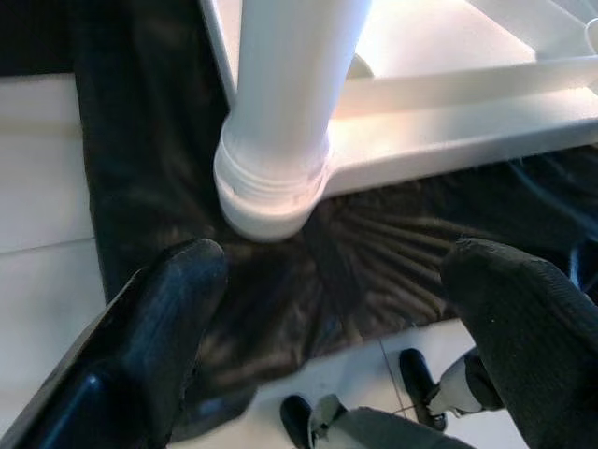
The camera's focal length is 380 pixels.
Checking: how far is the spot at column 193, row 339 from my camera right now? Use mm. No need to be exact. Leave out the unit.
82

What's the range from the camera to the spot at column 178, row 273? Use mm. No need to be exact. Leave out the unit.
74

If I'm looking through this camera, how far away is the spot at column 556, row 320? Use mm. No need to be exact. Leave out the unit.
66

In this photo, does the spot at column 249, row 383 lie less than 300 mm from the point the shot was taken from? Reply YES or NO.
YES

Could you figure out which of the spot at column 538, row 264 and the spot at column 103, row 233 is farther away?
spot at column 103, row 233

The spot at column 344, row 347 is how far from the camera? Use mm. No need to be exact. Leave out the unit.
220

